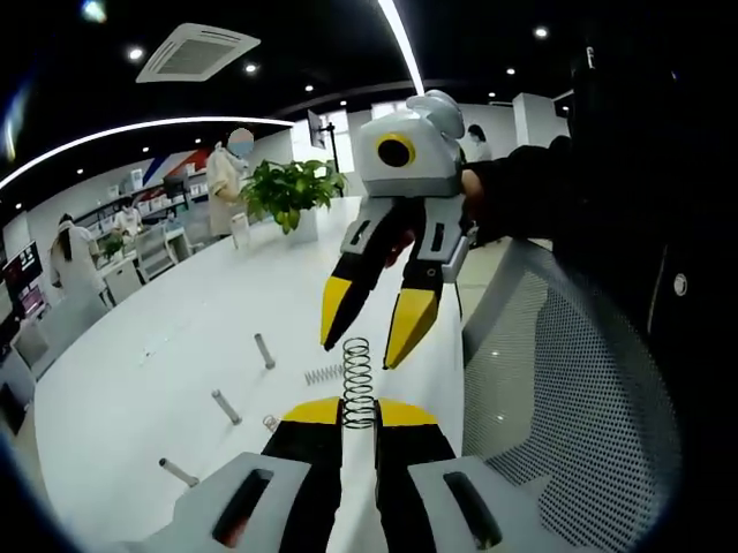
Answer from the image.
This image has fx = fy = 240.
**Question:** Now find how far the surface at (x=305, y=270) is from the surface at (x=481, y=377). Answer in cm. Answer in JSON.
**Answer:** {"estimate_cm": 50.7}

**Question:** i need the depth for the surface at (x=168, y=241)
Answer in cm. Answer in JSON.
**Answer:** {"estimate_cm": 236.9}

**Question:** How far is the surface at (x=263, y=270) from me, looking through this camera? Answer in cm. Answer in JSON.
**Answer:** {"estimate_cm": 69.1}

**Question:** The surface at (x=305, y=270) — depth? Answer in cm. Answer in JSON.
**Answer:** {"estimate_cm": 64.4}

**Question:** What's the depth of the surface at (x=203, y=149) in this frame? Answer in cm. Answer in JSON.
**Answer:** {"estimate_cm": 446.8}

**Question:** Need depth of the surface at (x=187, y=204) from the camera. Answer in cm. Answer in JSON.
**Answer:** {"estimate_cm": 313.1}

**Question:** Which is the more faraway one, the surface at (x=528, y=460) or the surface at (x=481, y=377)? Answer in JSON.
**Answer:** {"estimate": "surface at (x=481, y=377)"}

